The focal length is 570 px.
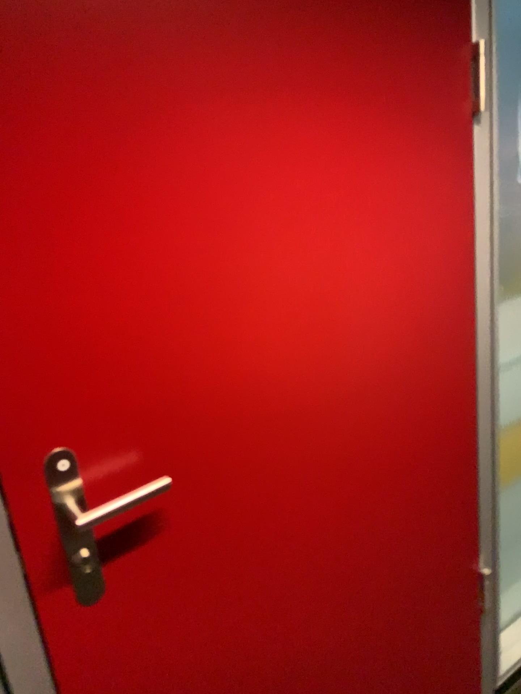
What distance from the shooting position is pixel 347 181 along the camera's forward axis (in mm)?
934

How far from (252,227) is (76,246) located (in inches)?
10.4

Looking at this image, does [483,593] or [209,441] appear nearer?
[209,441]

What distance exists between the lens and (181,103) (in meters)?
0.75

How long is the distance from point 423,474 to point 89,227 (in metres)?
0.84

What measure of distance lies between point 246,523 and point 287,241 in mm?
457

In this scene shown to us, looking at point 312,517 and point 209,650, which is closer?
point 209,650

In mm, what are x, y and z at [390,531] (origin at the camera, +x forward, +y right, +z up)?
(1148, 264, -386)

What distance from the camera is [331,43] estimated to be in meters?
0.87

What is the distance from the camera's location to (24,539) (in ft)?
2.37

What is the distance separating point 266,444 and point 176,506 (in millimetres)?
174

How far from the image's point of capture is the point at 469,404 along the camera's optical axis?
1238 mm

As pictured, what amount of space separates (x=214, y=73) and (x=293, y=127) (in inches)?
5.8

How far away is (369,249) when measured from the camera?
38.9 inches

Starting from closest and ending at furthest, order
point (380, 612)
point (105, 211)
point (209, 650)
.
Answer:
point (105, 211) < point (209, 650) < point (380, 612)

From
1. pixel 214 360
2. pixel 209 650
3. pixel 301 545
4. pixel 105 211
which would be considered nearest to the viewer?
pixel 105 211

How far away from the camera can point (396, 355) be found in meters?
1.07

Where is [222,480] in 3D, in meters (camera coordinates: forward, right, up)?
(0.89, -0.06, -0.22)

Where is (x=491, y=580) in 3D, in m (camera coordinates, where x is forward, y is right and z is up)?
(1.40, 0.57, -0.59)

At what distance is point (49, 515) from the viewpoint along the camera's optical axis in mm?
735

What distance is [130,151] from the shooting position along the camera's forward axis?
0.72m

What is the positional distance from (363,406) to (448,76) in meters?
0.62

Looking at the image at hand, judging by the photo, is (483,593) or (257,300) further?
(483,593)
